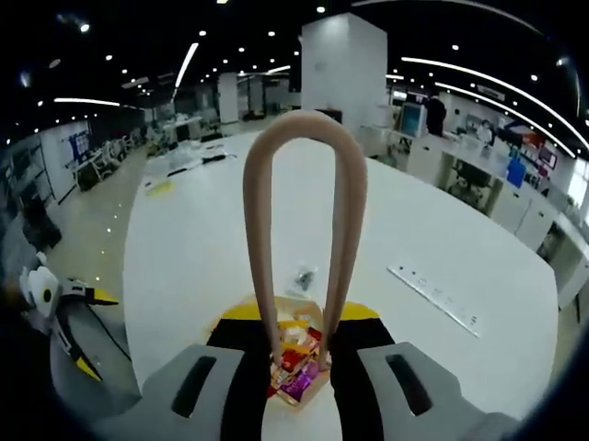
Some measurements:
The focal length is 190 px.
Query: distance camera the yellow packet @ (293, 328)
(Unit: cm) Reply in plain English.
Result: About 27.0cm.
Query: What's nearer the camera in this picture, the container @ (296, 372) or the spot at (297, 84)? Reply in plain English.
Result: It looks like the container @ (296, 372) is nearer.
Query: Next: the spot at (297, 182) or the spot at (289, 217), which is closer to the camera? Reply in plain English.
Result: The spot at (289, 217), it seems.
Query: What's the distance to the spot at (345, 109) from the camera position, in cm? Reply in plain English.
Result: The camera is 243.0cm from the spot at (345, 109).
